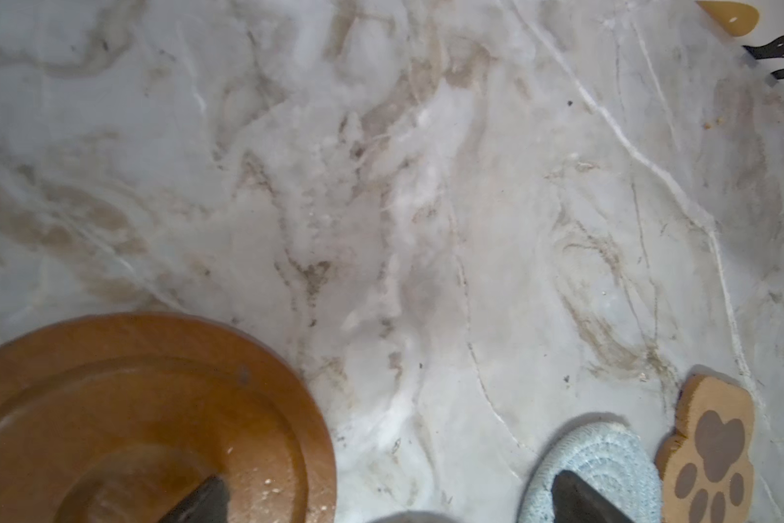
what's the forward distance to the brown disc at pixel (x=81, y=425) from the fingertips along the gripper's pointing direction 0.5 cm.
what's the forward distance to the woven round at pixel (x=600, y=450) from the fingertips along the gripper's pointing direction 6.2 cm.
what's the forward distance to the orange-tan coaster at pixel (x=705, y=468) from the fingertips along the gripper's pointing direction 8.7 cm.
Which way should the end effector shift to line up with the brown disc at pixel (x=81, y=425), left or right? Left.
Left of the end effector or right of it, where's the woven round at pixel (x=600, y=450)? Right.
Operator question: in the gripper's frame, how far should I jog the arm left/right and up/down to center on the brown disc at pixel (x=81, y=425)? Left 8.1 cm, up 2.3 cm.
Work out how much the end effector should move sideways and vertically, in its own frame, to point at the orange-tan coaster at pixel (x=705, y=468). Right 21.4 cm, down 9.9 cm.
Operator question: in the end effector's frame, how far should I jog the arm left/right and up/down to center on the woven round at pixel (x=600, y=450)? Right 11.5 cm, down 5.3 cm.
